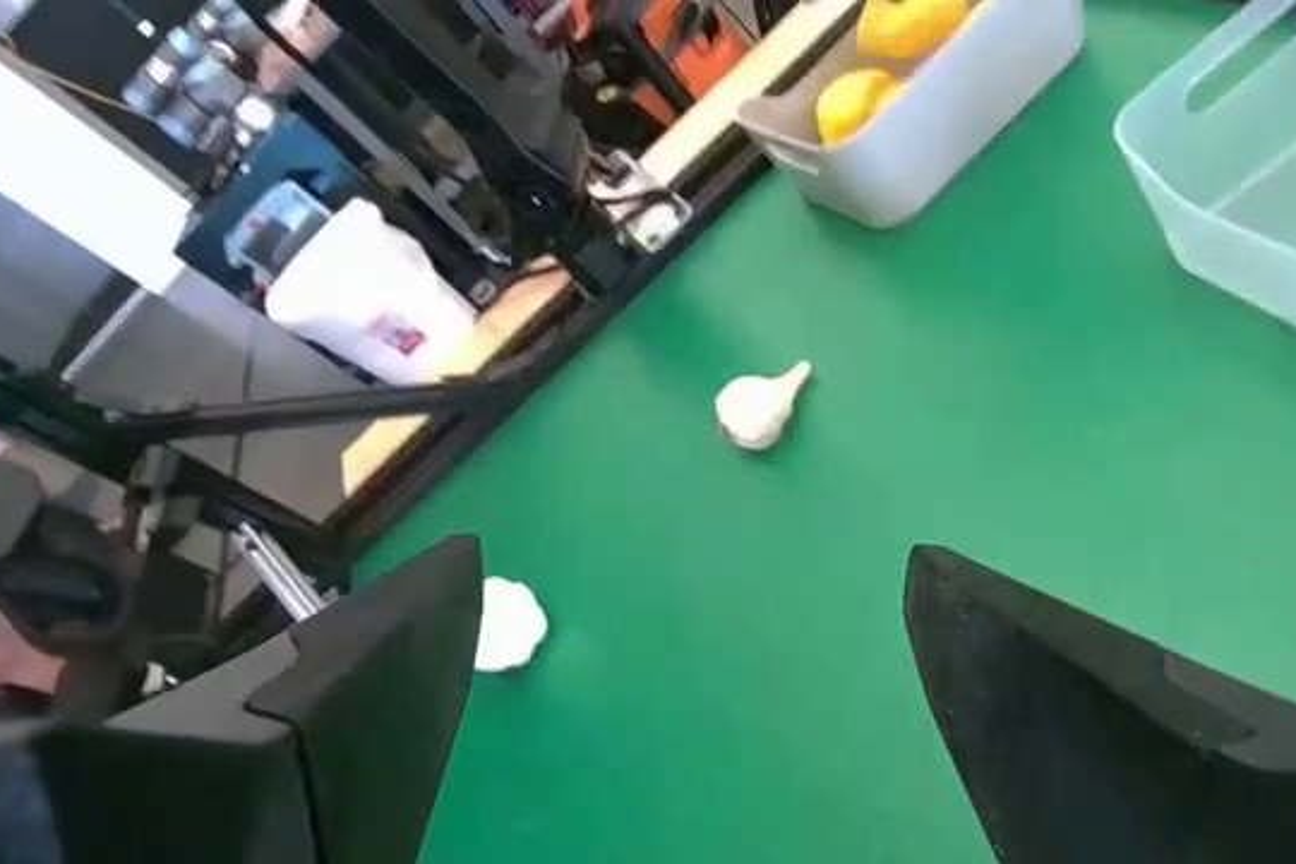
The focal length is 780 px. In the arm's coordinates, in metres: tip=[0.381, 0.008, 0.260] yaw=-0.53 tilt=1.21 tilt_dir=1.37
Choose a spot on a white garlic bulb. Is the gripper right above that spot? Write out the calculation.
White garlic bulb: pixel (757, 399)
Going straight down, the gripper lands: below the image
Offset right in the image ≈ -0.102 m
Offset up in the image ≈ 0.265 m
Image right, in the arm's axes = (cos(yaw), sin(yaw)) = (cos(-0.53), sin(-0.53)) = (0.863, -0.506)
Image up, in the arm's axes = (-sin(yaw), cos(yaw)) = (0.506, 0.863)
Move = offset right × image right + offset up × image up = -0.102 × (0.863, -0.506) + 0.265 × (0.506, 0.863) = (0.046, 0.280) m
New position = tip + move = (0.381, 0.008) + (0.046, 0.280) = (0.427, 0.288) m
Length of the move = √(0.046² + 0.280²) = 0.284 m
Lined up (within 0.02 m)? 0.284 ≥ 0.02, so no
